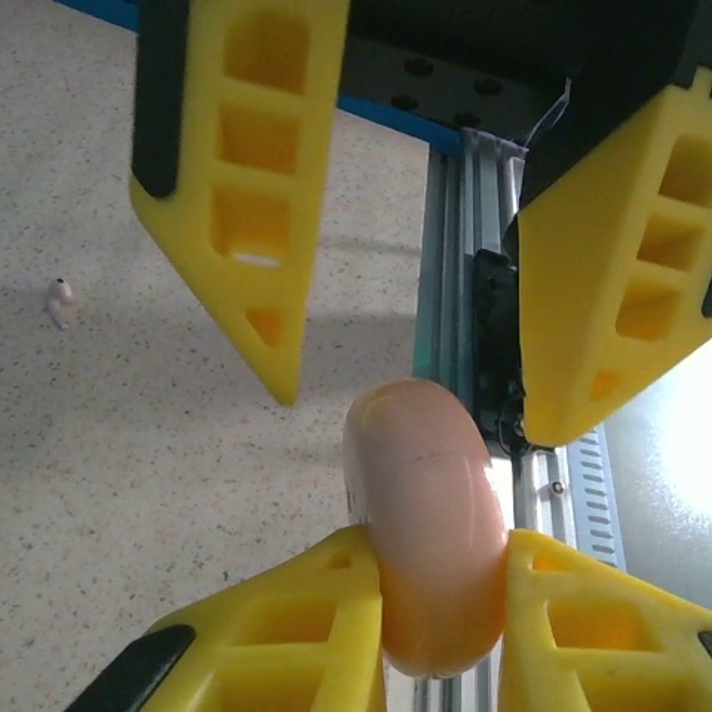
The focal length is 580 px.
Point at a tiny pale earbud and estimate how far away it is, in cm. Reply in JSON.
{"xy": [58, 292], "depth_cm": 35.7}
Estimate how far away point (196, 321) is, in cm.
39.5
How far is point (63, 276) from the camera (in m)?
0.38
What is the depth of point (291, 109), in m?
0.08
